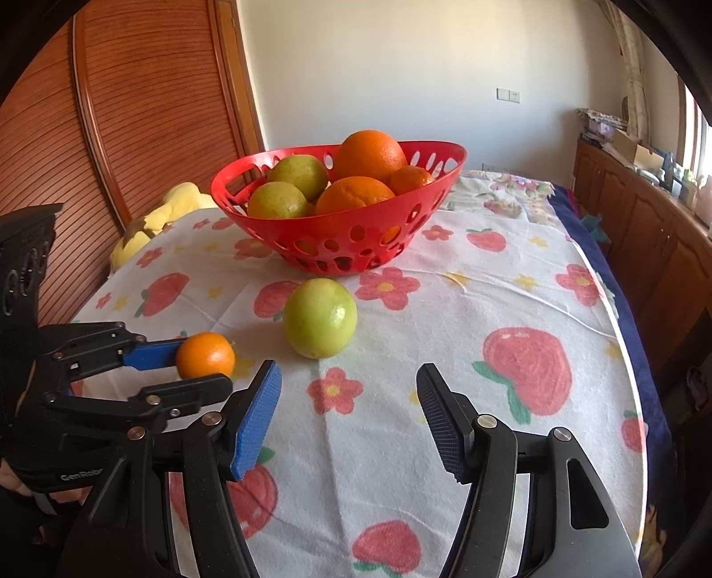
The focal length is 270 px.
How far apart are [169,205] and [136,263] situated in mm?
361

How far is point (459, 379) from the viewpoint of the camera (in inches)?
6.53

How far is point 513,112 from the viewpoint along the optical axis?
133.1cm

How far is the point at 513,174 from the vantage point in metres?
1.65

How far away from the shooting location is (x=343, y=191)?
8.37 inches

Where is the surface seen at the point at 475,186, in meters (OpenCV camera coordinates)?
(0.548, -0.473, 1.037)

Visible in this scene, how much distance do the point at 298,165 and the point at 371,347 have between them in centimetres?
20.7

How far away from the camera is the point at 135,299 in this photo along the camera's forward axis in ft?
0.92

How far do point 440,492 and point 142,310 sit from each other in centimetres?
34.3

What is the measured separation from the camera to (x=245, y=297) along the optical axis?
25.4cm

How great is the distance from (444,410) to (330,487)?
0.09 m

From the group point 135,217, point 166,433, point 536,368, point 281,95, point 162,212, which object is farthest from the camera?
point 281,95

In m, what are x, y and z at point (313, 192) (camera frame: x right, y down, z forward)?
(-0.039, -0.112, 0.285)

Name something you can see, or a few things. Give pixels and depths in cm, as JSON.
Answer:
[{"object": "white cloth", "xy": [467, 320], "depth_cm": 20.1}, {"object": "green fruit", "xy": [321, 317], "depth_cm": 16.7}, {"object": "slatted wooden door", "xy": [147, 111], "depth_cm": 59.8}, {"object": "red perforated basket", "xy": [356, 249], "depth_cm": 20.4}]

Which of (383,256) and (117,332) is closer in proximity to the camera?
(117,332)

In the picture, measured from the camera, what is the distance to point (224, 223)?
399mm

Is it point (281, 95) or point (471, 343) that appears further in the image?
point (281, 95)

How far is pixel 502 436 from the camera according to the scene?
0.07 m
